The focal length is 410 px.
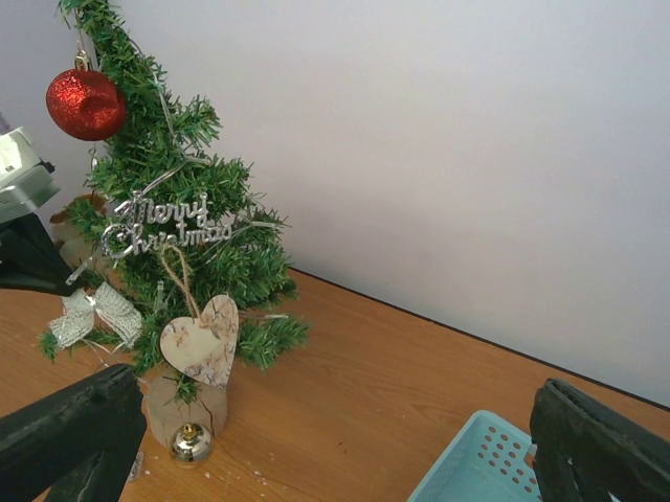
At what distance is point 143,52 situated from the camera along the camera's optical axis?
80.4cm

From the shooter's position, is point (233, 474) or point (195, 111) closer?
point (195, 111)

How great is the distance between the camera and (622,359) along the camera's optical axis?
646 millimetres

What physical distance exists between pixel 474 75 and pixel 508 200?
0.187m

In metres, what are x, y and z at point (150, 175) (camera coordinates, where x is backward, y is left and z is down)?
(-0.340, 0.154, -0.062)

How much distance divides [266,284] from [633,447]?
1.167 feet

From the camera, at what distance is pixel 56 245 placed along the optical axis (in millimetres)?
401

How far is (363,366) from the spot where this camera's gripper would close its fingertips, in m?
0.560

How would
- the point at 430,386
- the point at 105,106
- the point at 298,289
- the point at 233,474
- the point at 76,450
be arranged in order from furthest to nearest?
the point at 298,289, the point at 430,386, the point at 233,474, the point at 105,106, the point at 76,450

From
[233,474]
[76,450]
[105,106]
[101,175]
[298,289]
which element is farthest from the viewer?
[298,289]

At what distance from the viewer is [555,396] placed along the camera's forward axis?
0.280ft

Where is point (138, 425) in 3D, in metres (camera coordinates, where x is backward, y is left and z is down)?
(-0.098, 0.047, 0.042)

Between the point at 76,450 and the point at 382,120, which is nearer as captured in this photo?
the point at 76,450

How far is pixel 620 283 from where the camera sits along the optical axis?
1.961ft

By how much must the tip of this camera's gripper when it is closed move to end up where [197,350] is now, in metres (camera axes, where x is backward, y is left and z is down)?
(-0.236, 0.113, 0.050)

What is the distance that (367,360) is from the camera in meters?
0.647

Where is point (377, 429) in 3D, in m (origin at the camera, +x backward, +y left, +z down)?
(-0.542, -0.057, 0.240)

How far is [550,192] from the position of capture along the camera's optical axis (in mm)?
586

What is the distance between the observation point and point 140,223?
320 millimetres

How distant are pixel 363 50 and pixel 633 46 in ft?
1.126

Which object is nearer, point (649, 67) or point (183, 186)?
point (183, 186)

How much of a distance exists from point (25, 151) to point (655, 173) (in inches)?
27.08

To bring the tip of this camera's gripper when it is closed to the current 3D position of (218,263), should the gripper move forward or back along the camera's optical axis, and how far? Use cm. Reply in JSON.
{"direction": "forward", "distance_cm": 25.9}

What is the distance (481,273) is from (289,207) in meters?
0.377

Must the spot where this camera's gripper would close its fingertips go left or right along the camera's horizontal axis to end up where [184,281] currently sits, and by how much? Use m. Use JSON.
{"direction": "left", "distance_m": 0.121}

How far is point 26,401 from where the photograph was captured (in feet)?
1.751

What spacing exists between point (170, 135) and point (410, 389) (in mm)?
475
